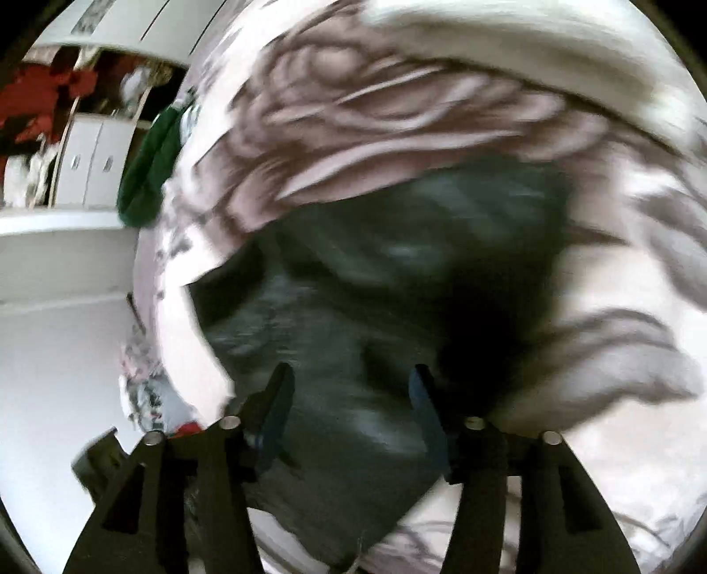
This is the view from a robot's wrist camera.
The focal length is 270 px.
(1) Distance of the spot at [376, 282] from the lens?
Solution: 7.3 inches
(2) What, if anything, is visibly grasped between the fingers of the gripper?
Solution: Nothing is visibly grasped.
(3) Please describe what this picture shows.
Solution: The picture shows an open black gripper over a dark piece of fabric spread on floral bedding, with white furniture and various fabric items in the background.
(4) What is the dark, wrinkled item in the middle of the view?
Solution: It is a dark piece of fabric, possibly a garment.
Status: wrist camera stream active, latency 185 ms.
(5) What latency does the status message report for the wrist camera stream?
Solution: The reported latency is 185 ms.
